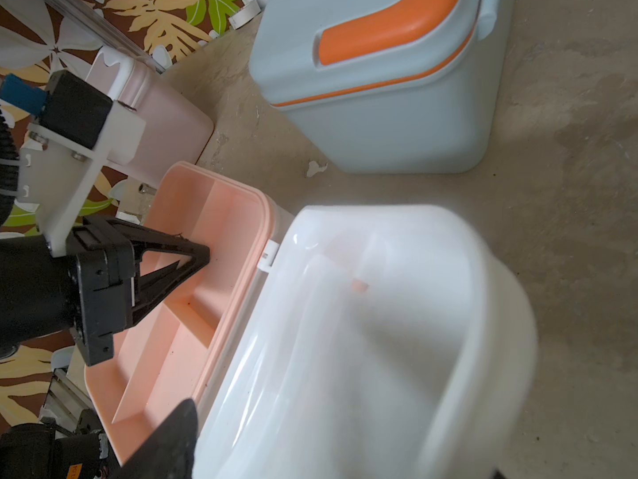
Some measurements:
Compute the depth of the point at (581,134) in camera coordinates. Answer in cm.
approx. 23.8 cm

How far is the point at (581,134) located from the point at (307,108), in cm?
approx. 20.8 cm

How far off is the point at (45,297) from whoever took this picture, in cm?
approx. 15.6 cm

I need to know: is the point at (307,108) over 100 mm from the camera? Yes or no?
yes

